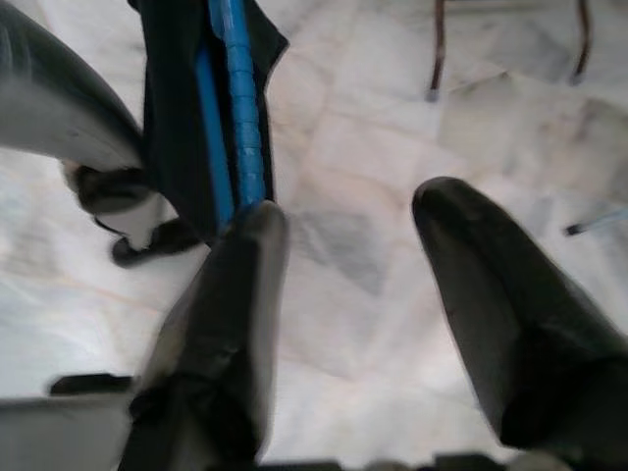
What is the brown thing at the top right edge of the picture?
It looks like a thin brown frame with two legs, only partly in view.

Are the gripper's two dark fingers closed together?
No, there is a wide gap between them.

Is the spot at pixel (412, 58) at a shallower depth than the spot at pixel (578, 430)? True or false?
false

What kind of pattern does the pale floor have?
Marble-like veins and patches

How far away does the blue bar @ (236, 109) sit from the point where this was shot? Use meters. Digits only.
0.179

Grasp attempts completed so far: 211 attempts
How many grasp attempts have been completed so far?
211 attempts

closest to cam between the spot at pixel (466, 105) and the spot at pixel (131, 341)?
spot at pixel (131, 341)

